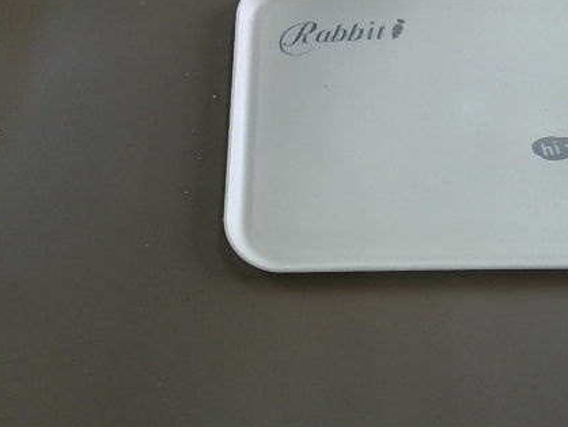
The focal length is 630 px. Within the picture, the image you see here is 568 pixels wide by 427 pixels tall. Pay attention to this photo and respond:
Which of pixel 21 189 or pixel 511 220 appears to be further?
pixel 21 189

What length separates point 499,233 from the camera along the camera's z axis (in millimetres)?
368

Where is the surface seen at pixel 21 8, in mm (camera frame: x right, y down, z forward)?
(-202, -158, 480)

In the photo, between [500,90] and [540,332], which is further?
[500,90]

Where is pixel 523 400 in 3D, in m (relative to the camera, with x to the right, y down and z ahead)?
(0.127, 0.099, 0.335)

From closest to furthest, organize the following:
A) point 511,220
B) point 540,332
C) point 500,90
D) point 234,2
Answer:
point 540,332 → point 511,220 → point 500,90 → point 234,2

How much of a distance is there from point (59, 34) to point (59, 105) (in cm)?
6.2

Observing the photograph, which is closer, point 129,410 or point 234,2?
point 129,410

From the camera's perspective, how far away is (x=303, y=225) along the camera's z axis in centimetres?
38.5

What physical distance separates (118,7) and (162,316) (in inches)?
9.44

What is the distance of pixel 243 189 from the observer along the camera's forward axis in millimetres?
397

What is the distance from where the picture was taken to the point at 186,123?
1.389ft

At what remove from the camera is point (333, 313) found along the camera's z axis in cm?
36.4

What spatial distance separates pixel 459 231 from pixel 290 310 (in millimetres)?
110

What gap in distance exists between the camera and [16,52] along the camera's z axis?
46.5cm

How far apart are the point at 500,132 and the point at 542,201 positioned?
51mm

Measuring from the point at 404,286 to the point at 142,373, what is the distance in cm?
15.9

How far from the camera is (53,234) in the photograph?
0.405m

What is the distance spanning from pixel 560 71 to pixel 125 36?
30.2 cm

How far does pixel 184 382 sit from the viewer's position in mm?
361

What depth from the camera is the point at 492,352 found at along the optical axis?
345mm

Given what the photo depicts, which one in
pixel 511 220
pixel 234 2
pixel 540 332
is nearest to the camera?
pixel 540 332

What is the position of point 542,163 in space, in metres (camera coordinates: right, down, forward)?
(0.158, -0.030, 0.380)
